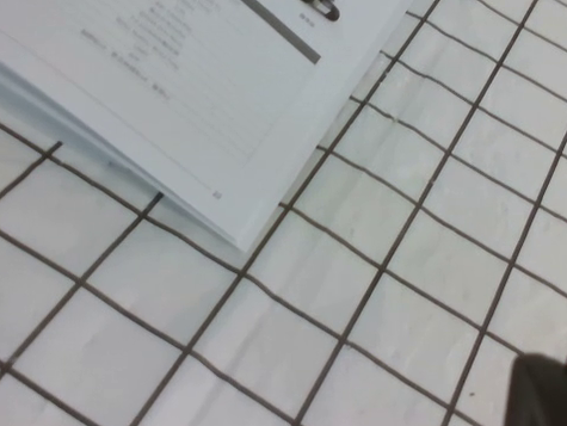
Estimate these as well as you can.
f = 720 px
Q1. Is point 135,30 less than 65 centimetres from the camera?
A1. yes

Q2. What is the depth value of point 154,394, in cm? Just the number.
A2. 26.3

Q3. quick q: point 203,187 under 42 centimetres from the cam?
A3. yes

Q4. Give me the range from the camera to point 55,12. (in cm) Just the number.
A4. 31.2

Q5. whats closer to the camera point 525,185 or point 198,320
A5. point 198,320

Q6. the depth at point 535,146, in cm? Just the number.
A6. 37.4

